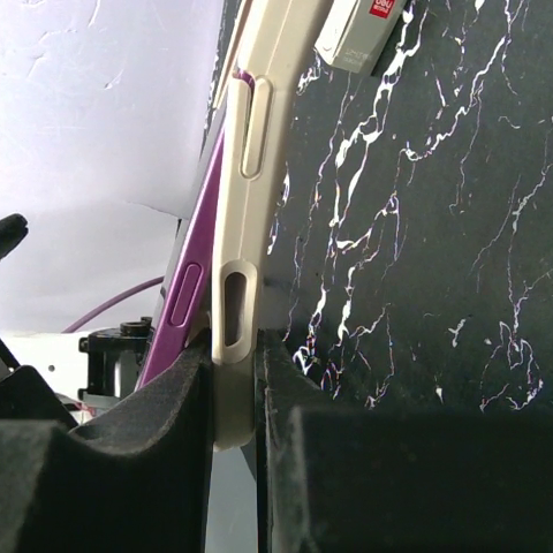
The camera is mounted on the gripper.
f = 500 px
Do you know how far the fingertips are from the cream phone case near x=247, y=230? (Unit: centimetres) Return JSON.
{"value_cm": 5.1}
